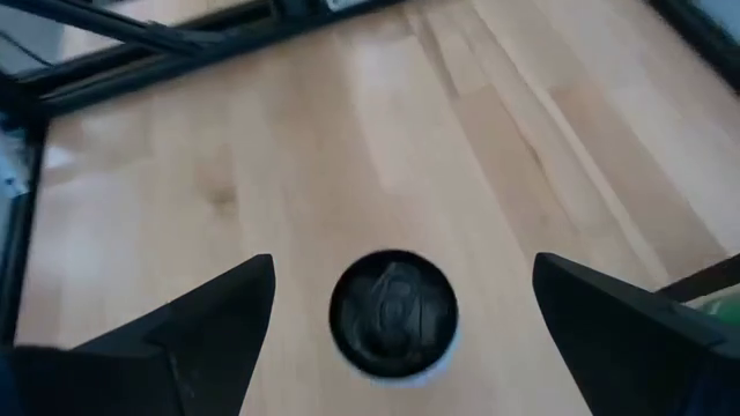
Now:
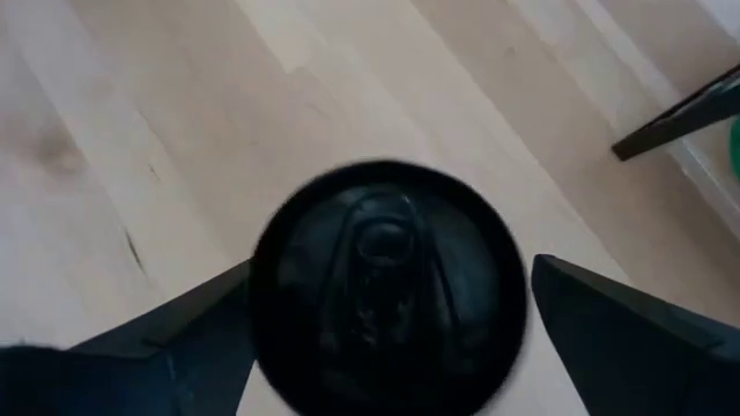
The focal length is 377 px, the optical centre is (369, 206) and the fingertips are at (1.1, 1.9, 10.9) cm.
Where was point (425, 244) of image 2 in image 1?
[414, 296]
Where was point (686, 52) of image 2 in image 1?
[685, 253]
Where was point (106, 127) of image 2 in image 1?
[260, 196]
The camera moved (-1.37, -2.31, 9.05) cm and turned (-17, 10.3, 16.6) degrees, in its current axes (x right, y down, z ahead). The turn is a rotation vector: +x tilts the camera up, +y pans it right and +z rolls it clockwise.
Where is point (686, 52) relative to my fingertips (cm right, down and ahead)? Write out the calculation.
Same point in image 1: (685, 253)
Lens distortion: small
Corrected for the turn = (685, 253) rotated by (17, -10.3, -16.6) degrees = (579, 66)
Parallax in x = 579 − 686 = -107 px
Pixels from centre = 579 − 369 = 210 px
Depth = (focal length × move right − pixels from centre × move ahead) / parallax = (377 × (-1.37) − 210 × 9.05) / (-107) = (-516.49 − 1900.5) / (-107) = -2416.99 / (-107) = 22.6 cm
Right of the camera ≈ 19.2 cm
Down from the camera ≈ -9.4 cm
Offset = (right, down, depth) − fingertips = (19.2, -9.4, 22.6) − (1.1, 1.9, 10.9) = (18.1, -11.3, 11.7) cm
Between the fingers? no
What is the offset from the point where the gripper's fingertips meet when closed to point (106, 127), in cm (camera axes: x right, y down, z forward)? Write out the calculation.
Same point in image 1: (260, 196)
Lens distortion: small
Corrected for the turn = (260, 196) rotated by (17, -10.3, -16.6) degrees = (160, 123)
Parallax in x = 160 − 106 = 54 px
Pixels from centre = 160 − 369 = -209 px
Depth = (focal length × move right − pixels from centre × move ahead) / parallax = (377 × (-1.37) − (-209) × 9.05) / 54 = (-516.49 − (-1891.45)) / 54 = 1374.96 / 54 = 25.5 cm
Right of the camera ≈ -18.0 cm
Down from the camera ≈ -5.4 cm
Offset = (right, down, depth) − fingertips = (-18.0, -5.4, 25.5) − (1.1, 1.9, 10.9) = (-19.1, -7.3, 14.6) cm
Between the fingers? no
